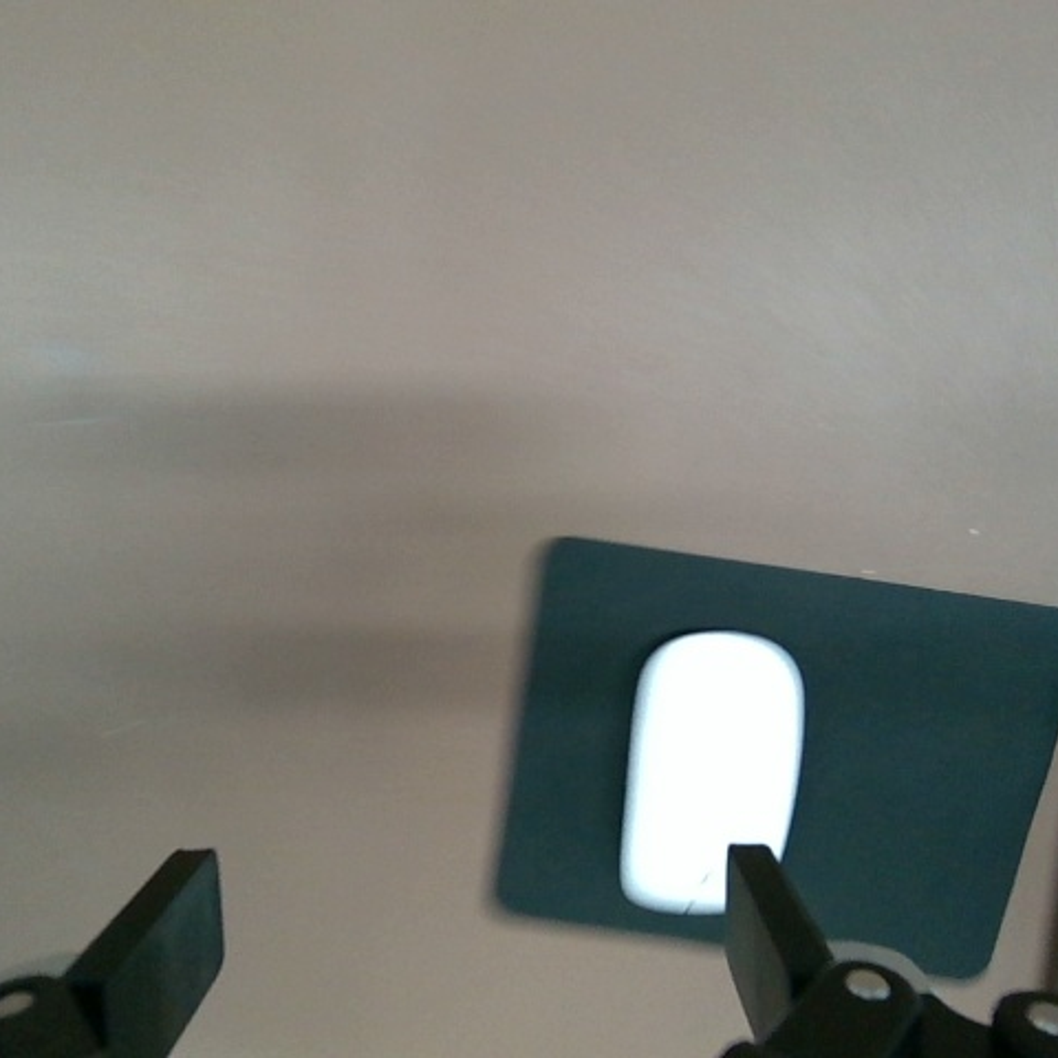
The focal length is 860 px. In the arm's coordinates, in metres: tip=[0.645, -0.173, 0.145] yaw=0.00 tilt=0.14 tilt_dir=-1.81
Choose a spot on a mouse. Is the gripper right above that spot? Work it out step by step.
Mouse: at (713, 772)
Going straight down, the gripper lands at: (518, 608)
Error right in the picture ≈ 0.071 m
Error up in the picture ≈ -0.057 m
Picture right, in the arm's axes = (cos(yaw), sin(yaw)) = (cos(0.00), sin(0.00)) = (1.000, 0.000)
Picture up, in the arm's axes = (-sin(yaw), cos(yaw)) = (0.000, 1.000)
Move = error right · picture right + error up · picture up = 0.071 · (1.000, 0.000) + (-0.057) · (0.000, 1.000) = (0.071, -0.057) m
Target = tip + move = (0.645, -0.173) + (0.071, -0.057) = (0.716, -0.230) m
Length of the move = √(0.071² + (-0.057)²) = 0.091 m
Lined up (within 0.02 m)? 0.091 ≥ 0.02, so no
